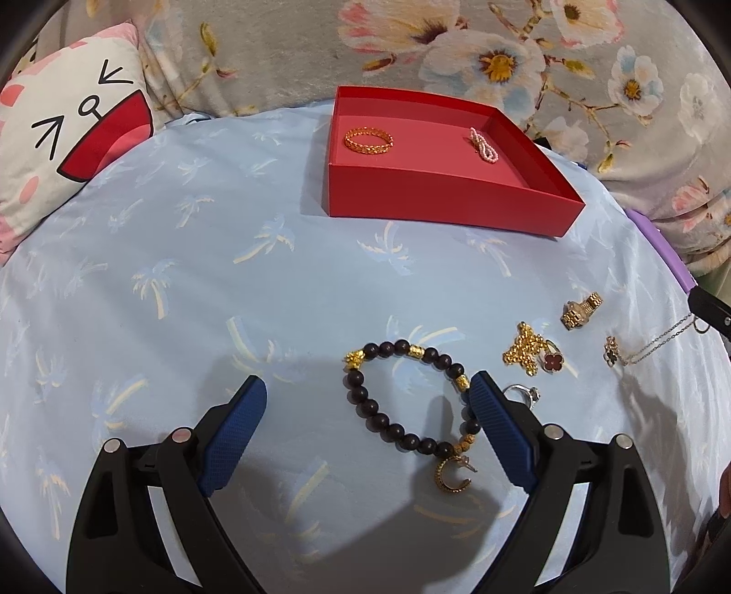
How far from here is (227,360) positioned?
0.13 metres

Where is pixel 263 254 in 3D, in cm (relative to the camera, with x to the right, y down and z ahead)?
(-6.9, -2.9, 18.0)

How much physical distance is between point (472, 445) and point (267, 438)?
0.310ft

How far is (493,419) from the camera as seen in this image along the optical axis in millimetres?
88

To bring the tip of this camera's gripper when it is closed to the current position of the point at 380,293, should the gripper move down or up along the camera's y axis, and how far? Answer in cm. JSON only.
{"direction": "up", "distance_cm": 3.7}

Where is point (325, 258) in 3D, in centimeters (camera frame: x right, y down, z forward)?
(-2.7, -2.5, 18.4)

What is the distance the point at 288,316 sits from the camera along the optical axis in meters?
0.15

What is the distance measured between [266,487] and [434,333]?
0.12 metres

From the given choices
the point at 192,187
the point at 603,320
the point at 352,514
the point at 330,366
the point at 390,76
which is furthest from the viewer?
the point at 390,76

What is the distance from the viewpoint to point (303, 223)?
20.6 cm

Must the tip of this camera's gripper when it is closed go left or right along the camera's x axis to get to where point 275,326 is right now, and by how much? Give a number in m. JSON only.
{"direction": "left", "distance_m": 0.048}

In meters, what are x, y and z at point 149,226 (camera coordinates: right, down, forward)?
(-0.190, -0.062, 0.187)

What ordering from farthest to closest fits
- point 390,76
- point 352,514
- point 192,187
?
point 390,76 > point 192,187 > point 352,514

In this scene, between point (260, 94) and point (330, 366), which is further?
point (260, 94)

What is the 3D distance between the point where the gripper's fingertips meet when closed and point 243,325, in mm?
70

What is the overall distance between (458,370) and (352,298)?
72 millimetres

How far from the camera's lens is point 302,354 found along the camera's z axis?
13.6cm

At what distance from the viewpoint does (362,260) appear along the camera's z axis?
7.35 inches

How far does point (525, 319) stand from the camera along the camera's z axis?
0.17 m

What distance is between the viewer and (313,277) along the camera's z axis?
17.1 cm

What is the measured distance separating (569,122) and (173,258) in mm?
656

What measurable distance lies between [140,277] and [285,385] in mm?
136

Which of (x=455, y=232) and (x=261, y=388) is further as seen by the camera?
(x=455, y=232)

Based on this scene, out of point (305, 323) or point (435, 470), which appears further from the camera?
point (305, 323)

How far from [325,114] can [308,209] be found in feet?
0.85

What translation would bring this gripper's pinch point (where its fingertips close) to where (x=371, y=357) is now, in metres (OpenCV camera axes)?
(0.003, -0.004, 0.007)

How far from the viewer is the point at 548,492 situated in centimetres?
4.4
